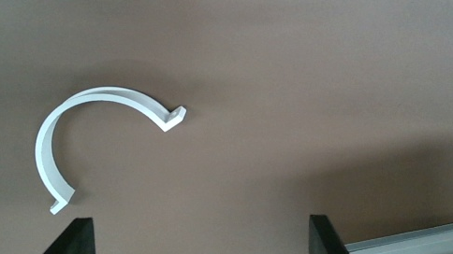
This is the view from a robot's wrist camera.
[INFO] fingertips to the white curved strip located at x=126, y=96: 23.8 centimeters
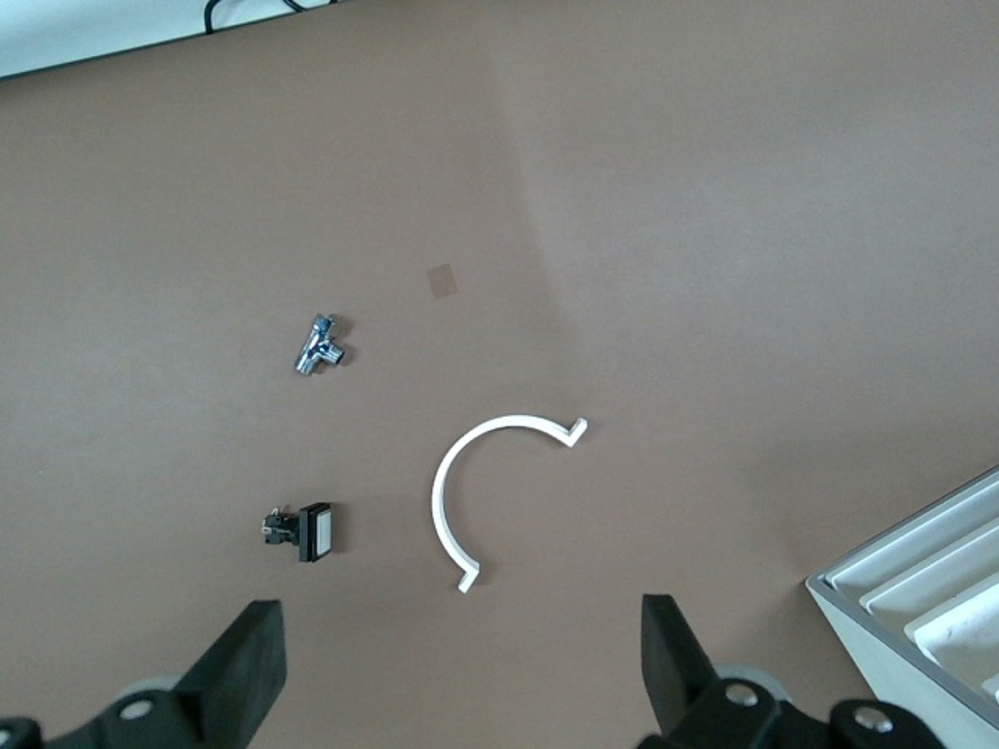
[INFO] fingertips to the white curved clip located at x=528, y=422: 40.6 centimeters
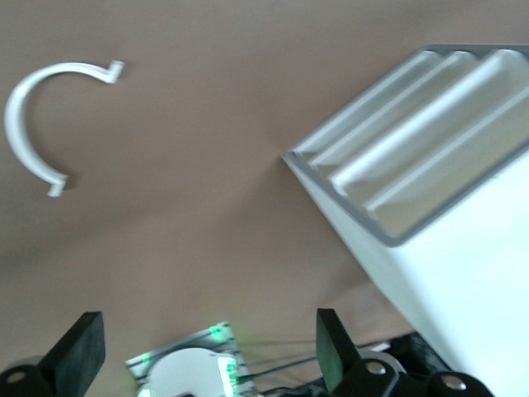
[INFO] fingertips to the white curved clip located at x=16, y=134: 39.6 centimeters
